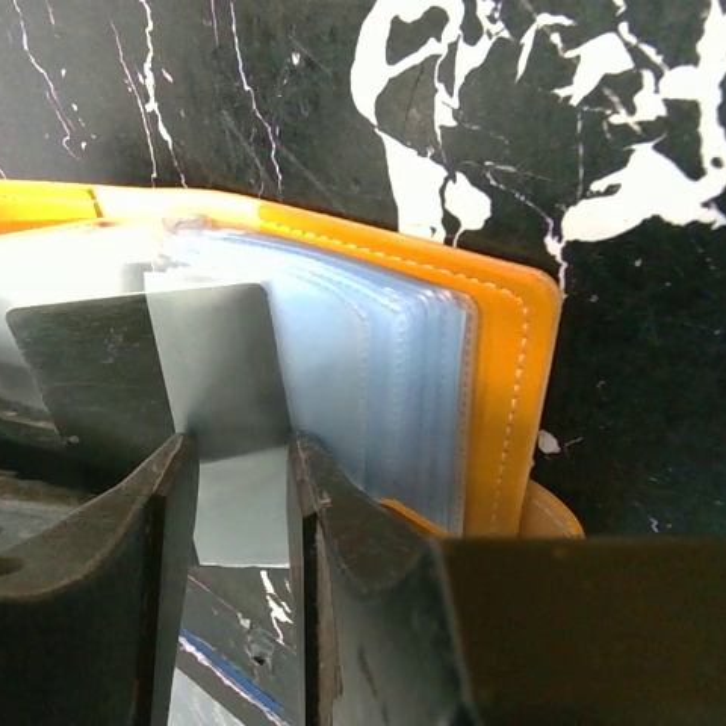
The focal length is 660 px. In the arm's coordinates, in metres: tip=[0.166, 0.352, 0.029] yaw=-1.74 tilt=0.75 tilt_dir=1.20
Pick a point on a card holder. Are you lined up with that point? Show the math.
Card holder: pixel (510, 348)
Where the gripper would land if lowered straight down: (254, 434)
Error right in the picture ~ 0.047 m
Error up in the picture ~ 0.049 m
Picture right, in the arm's axes = (cos(yaw), sin(yaw)) = (cos(-1.74), sin(-1.74)) = (-0.168, -0.986)
Picture up, in the arm's axes = (-sin(yaw), cos(yaw)) = (0.986, -0.168)
Move = error right * picture right + error up * picture up = 0.047 * (-0.168, -0.986) + 0.049 * (0.986, -0.168) = (0.040, -0.055) m
Goal = tip + move = (0.166, 0.352) + (0.040, -0.055) = (0.206, 0.297) m
Length of the move = sqrt(0.040**2 + (-0.055)**2) = 0.068 m
Lined up (within 0.02 m)? 0.068 >= 0.02, so no
